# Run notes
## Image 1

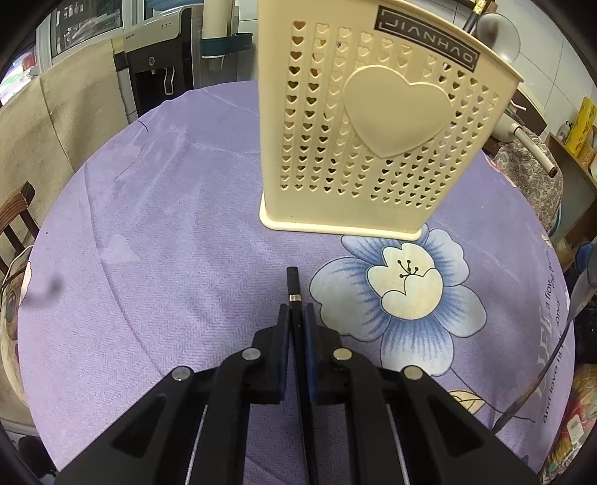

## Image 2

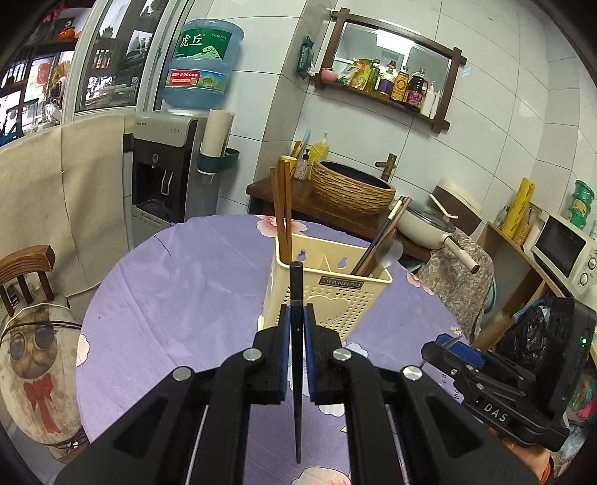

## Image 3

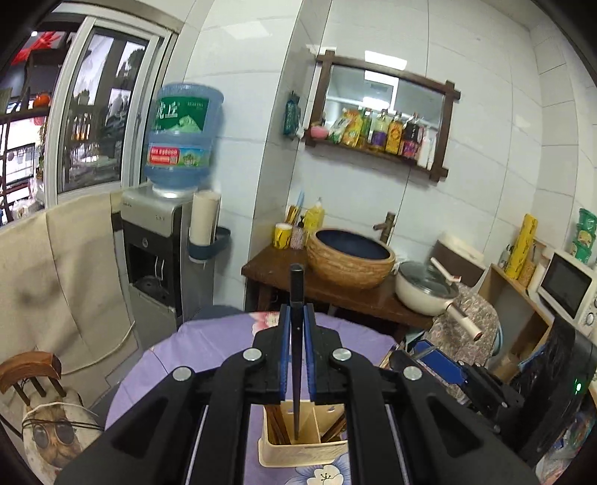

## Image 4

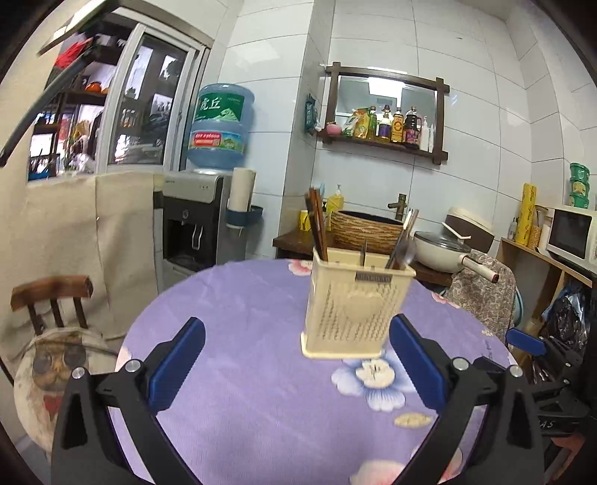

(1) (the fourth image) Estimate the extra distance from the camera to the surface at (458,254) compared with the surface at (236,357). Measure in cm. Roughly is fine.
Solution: Approximately 45 cm
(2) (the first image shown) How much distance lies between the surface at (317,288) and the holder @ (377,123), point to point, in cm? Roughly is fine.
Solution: Approximately 10 cm
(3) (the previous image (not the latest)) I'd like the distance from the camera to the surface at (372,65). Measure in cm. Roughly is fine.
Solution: Approximately 83 cm
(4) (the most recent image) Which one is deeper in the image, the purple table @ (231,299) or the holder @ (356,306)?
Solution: The purple table
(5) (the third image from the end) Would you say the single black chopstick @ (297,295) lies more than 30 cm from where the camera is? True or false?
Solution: False
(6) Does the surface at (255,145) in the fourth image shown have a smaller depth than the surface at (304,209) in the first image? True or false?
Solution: False
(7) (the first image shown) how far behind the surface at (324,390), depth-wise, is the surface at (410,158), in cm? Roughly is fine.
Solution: Approximately 5 cm
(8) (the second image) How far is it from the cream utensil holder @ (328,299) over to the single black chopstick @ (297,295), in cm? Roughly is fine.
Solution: Approximately 15 cm
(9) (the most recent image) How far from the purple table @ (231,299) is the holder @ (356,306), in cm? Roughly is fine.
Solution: Approximately 27 cm
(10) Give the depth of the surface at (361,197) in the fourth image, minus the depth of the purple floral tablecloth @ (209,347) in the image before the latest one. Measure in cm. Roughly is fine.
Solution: 81 cm
